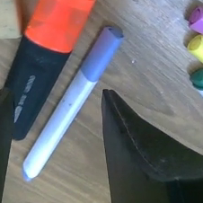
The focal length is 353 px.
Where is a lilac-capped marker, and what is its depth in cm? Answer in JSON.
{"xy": [70, 105], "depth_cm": 20.9}
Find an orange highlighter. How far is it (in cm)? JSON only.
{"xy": [48, 43], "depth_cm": 18.2}
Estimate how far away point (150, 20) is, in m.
0.190
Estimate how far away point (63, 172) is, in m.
0.248
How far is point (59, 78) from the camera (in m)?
0.211
